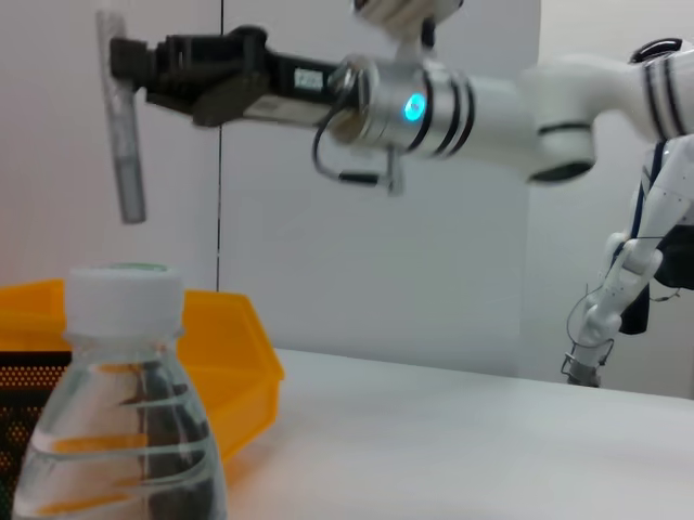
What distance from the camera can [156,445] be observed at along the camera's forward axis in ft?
0.593

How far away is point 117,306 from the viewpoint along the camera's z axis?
17.8 centimetres

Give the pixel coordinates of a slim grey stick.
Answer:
[120,130]

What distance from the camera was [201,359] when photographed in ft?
1.723

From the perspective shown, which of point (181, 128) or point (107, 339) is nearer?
point (107, 339)

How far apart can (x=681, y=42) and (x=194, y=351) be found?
1794 mm

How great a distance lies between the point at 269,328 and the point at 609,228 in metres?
1.714

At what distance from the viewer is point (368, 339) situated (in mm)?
838

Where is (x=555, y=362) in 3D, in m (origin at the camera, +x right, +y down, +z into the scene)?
(0.759, 0.351, 2.337)

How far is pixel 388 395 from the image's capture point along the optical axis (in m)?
0.669

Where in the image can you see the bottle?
(126, 424)

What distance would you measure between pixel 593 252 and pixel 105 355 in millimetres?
2291

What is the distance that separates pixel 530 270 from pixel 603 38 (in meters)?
0.813

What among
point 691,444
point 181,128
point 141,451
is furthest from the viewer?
point 181,128

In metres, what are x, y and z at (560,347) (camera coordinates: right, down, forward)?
(0.771, 0.297, 2.328)

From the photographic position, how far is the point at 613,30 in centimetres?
221.6

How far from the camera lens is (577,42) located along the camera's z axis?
7.388 ft

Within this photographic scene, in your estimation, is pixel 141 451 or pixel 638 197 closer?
pixel 141 451

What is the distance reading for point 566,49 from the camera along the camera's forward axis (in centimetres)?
226.4
